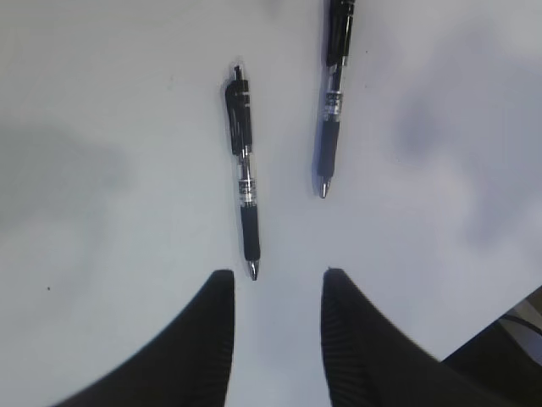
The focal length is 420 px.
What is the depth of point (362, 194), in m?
0.303
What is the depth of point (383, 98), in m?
0.295
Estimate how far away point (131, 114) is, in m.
0.277
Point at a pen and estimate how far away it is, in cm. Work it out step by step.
Location: (238, 97)
Opposite edges: (235, 68), (250, 274)
Size in the image = √((250 − 235)² + (274 − 68)²) = 207 px
True size ≈ 14.2 cm
Depth = focal length × true size / size in the image = 420 × 14.2 / 207 = 28.8 cm
